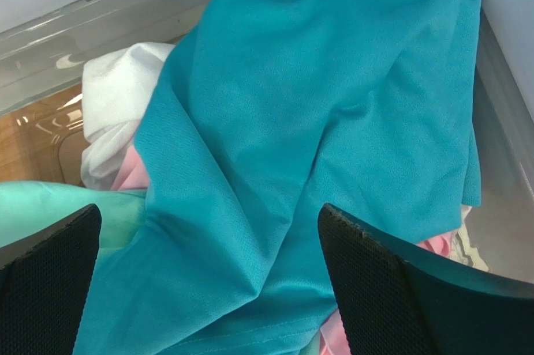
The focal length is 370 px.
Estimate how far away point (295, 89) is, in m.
0.26
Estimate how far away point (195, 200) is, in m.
0.25
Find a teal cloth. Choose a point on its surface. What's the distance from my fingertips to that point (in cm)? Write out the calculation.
Where the fingertips would meet: pixel (211, 204), depth ≈ 14.9 cm
Teal cloth: pixel (308, 112), depth ≈ 25.6 cm
Forward = object depth − fingertip depth = 25.6 − 14.9 = 10.7 cm
Right of the fingertips ≈ 6.7 cm
Down from the fingertips ≈ -5.2 cm
Distance = √(forward² + right² + down²) = √(10.7² + 6.7² + (-5.2)²) = 13.7 cm
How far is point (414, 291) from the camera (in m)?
0.08
